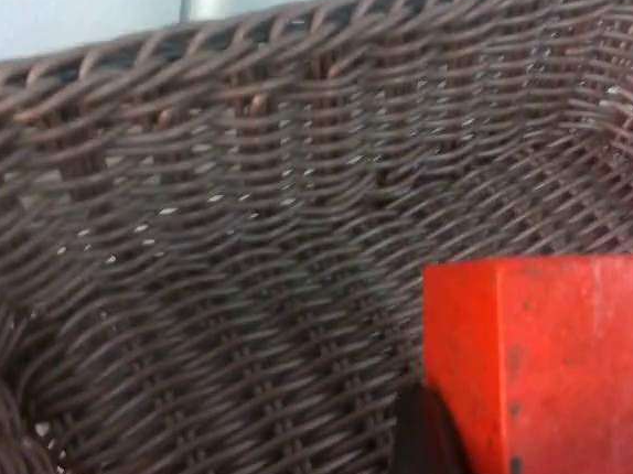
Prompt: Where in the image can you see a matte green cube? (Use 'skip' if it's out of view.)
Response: skip

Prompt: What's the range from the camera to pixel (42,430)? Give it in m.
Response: 0.166 m

